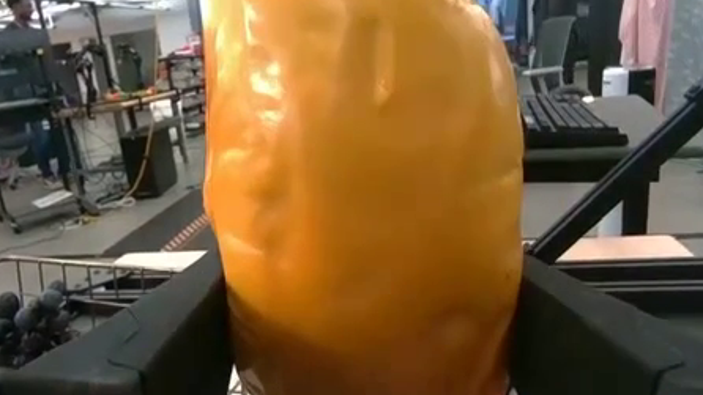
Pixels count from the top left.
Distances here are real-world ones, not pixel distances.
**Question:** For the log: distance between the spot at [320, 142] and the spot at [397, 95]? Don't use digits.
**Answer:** Thirteen millimetres.

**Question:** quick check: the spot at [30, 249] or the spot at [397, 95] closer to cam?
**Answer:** The spot at [397, 95].

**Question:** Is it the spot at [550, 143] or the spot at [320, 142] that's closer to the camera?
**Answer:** The spot at [320, 142].

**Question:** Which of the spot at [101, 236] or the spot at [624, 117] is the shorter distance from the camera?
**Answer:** The spot at [624, 117].

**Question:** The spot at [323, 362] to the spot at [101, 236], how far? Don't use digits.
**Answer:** Three thousand five hundred fifty-three millimetres.

